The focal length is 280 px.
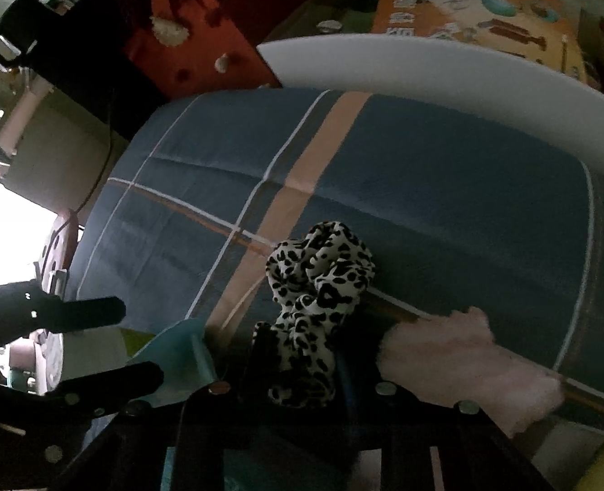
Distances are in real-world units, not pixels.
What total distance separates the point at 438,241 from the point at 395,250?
27 mm

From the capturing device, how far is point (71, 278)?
0.31 m

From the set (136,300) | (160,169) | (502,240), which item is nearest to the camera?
(502,240)

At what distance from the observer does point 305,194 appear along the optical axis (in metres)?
0.20

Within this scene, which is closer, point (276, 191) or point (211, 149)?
point (276, 191)

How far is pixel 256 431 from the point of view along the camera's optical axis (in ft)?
0.21

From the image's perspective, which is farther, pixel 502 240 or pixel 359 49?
pixel 359 49

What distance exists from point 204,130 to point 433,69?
24.1cm

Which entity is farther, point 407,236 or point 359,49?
point 359,49

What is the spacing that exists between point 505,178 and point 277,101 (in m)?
0.21

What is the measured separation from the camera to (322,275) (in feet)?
0.44

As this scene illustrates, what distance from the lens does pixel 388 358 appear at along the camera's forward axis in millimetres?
125

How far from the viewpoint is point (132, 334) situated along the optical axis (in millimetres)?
173

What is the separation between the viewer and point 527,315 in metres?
0.11

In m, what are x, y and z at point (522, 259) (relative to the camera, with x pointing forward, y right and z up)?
(0.124, 0.128, -0.006)

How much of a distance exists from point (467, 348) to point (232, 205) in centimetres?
19.1

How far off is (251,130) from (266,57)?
111 millimetres

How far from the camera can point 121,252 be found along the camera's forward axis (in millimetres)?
264

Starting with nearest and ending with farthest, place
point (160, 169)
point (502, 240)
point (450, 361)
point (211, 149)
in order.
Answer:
point (450, 361) → point (502, 240) → point (211, 149) → point (160, 169)

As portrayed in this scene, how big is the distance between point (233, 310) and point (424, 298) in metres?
0.12

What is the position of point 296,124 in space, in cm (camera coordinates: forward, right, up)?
(22.8, -0.5, 10.6)

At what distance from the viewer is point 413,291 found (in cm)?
14.5

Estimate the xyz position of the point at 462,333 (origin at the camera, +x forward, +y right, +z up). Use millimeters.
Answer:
(117, 80, -42)
